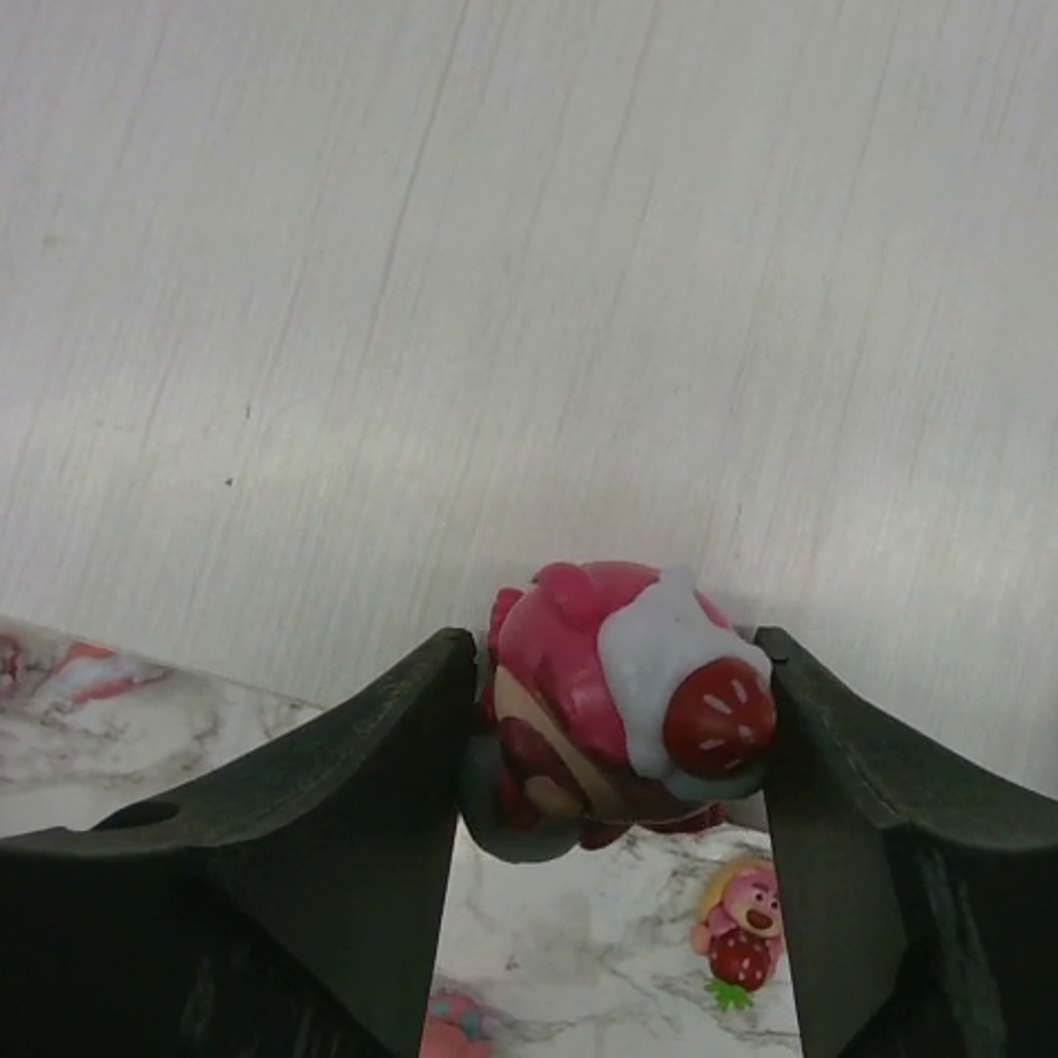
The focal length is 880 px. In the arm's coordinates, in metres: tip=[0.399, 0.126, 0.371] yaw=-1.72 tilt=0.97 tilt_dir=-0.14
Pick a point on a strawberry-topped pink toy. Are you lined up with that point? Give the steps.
Strawberry-topped pink toy: pixel (629, 707)
Where the gripper would land if lowered straight down: (611, 643)
Offset right in the picture ≈ 0.005 m
Offset up in the picture ≈ -0.005 m
Picture right, in the arm's axes = (cos(yaw), sin(yaw)) = (cos(-1.72), sin(-1.72)) = (-0.149, -0.989)
Picture up, in the arm's axes = (-sin(yaw), cos(yaw)) = (0.989, -0.149)
Move = offset right × picture right + offset up × picture up = 0.005 × (-0.149, -0.989) + (-0.005) × (0.989, -0.149) = (-0.006, -0.004) m
Goal = tip + move = (0.399, 0.126) + (-0.006, -0.004) = (0.393, 0.122) m
Length of the move = √((-0.006)² + (-0.004)²) = 0.007 m
Lined up (within 0.02 m)? 0.007 < 0.02, so yes
